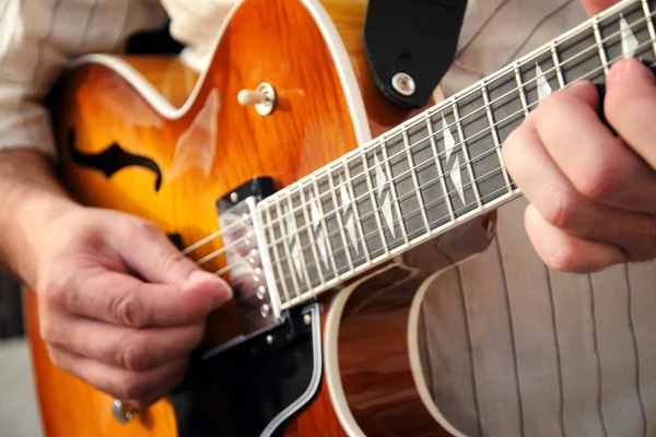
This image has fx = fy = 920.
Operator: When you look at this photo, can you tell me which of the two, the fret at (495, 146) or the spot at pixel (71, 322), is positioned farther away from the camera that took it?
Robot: The spot at pixel (71, 322)
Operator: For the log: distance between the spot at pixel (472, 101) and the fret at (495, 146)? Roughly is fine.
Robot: 25 mm
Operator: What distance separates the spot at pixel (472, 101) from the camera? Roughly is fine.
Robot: 427 mm
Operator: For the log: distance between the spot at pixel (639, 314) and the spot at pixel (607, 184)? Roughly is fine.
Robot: 163 mm
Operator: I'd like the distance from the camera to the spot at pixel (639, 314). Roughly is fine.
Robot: 511 mm
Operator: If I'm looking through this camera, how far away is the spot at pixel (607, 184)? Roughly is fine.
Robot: 375 mm
